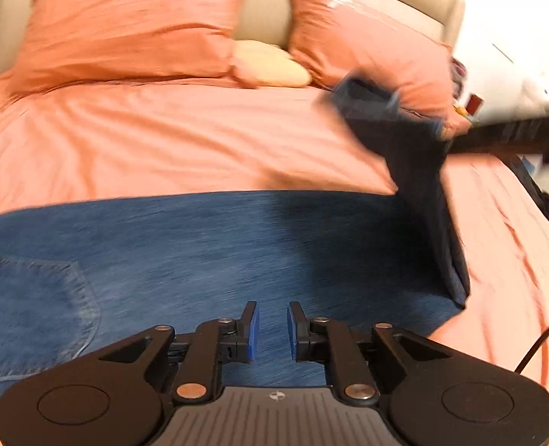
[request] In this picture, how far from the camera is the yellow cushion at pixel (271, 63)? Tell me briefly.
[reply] Looks like 62.2 centimeters.
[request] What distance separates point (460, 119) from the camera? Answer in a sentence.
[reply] Its depth is about 86.0 centimeters.
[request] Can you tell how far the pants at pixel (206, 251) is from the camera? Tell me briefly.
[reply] About 25.4 centimeters.
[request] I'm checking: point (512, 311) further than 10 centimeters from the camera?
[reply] yes
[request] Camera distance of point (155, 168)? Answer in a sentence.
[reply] It's roughly 33.3 centimeters from the lens.
